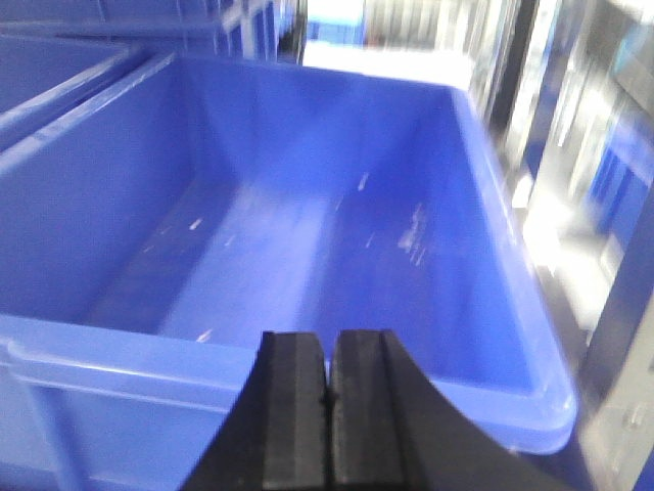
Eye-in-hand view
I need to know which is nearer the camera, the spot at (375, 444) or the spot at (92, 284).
The spot at (375, 444), it seems.

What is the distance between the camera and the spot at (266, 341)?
Looks like 10.7 centimetres.

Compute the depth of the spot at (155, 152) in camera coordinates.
It's roughly 57.0 centimetres from the lens.

